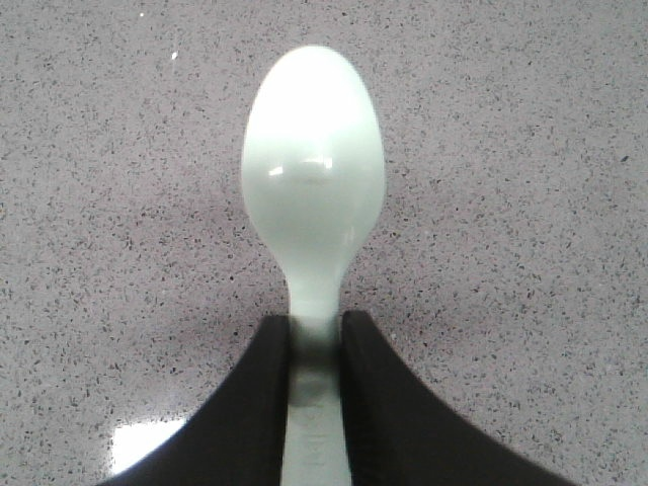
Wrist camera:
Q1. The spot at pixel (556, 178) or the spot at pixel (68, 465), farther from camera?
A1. the spot at pixel (556, 178)

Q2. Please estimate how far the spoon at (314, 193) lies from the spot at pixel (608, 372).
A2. 10.8 inches

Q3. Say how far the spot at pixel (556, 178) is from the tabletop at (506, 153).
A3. 1.4 inches

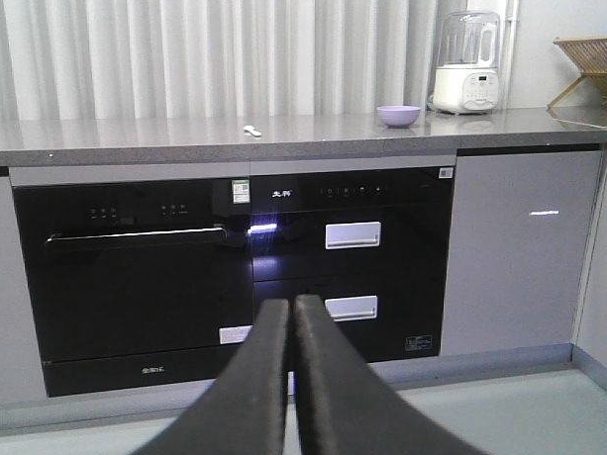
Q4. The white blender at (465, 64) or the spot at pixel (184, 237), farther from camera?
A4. the white blender at (465, 64)

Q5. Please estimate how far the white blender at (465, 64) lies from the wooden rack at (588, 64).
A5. 20.2 inches

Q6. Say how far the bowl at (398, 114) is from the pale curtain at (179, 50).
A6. 33.6 inches

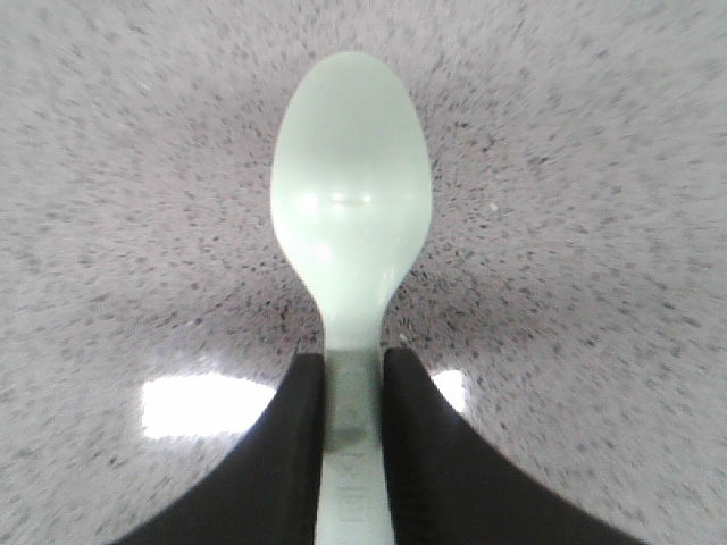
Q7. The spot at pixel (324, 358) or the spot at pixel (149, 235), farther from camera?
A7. the spot at pixel (149, 235)

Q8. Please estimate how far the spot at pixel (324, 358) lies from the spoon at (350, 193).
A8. 1.4 inches

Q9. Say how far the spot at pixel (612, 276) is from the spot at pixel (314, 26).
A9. 5.9 inches

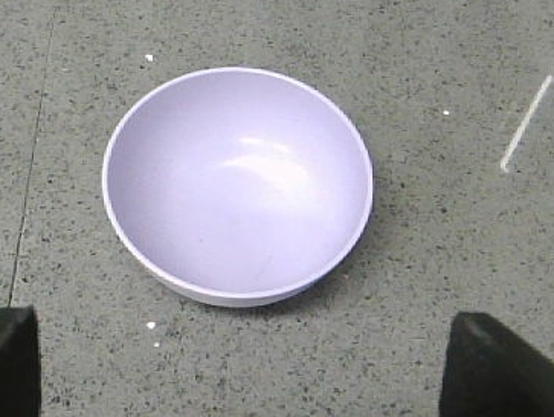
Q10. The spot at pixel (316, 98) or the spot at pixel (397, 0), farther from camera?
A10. the spot at pixel (397, 0)

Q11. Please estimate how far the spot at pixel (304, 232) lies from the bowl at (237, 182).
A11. 1.9 inches

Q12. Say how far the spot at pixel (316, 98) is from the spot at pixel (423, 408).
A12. 6.5 inches

